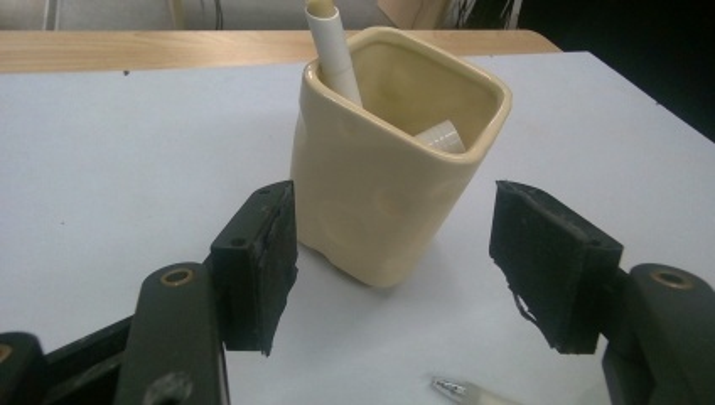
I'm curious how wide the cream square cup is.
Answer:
0.077 metres.
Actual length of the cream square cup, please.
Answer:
0.126 metres.
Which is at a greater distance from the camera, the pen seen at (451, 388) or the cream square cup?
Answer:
The pen.
